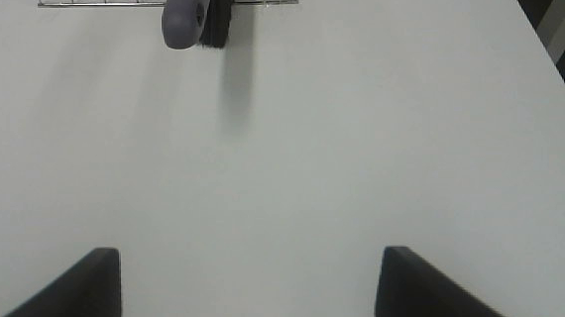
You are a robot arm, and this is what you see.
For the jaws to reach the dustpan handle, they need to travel 3.9 cm left, 4.0 cm up and 26.4 cm forward.
